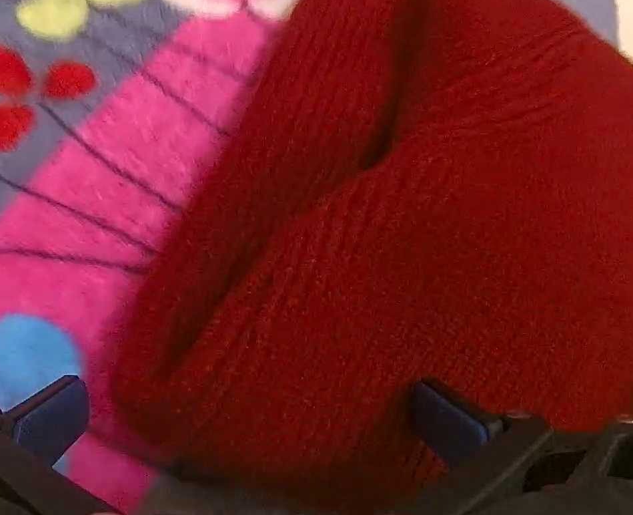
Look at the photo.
Of the surface at [177, 411] and the surface at [595, 16], the one in front from the camera's view is the surface at [177, 411].
The nearer to the camera, of the surface at [599, 27] and the surface at [531, 442], is the surface at [531, 442].
Of the surface at [145, 135] and the surface at [540, 448], the more distant from the viewpoint is the surface at [145, 135].
